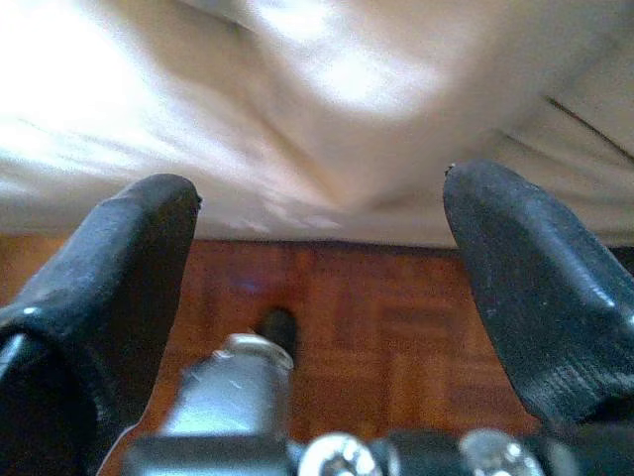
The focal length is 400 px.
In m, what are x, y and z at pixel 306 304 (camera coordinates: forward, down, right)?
(0.667, 0.118, -0.013)

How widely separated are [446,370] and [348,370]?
0.171m

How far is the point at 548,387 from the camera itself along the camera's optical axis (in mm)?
64

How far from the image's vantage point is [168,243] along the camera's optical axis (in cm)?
7.8

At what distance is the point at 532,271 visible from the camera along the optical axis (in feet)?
0.216

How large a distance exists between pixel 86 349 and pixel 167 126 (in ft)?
0.700

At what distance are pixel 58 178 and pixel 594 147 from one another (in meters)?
0.358

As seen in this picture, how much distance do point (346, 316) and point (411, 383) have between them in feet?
0.513

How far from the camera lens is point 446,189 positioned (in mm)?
99

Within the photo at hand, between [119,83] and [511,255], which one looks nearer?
[511,255]

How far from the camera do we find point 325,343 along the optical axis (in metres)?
0.672

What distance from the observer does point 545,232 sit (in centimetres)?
6.4

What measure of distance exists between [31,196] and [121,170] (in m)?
0.073

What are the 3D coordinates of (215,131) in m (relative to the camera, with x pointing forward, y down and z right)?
(0.243, -0.063, -0.061)

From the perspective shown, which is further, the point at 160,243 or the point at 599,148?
the point at 599,148

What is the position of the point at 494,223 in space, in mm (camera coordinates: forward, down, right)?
(76, -2, 35)

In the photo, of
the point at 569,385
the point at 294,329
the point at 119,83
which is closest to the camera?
the point at 569,385

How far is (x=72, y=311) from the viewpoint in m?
0.054

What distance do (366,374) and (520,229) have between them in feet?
2.141

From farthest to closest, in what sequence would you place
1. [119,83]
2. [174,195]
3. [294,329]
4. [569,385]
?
1. [294,329]
2. [119,83]
3. [174,195]
4. [569,385]

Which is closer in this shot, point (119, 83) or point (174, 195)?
point (174, 195)

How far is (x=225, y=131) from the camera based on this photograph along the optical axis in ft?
0.796

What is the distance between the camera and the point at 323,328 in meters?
0.674
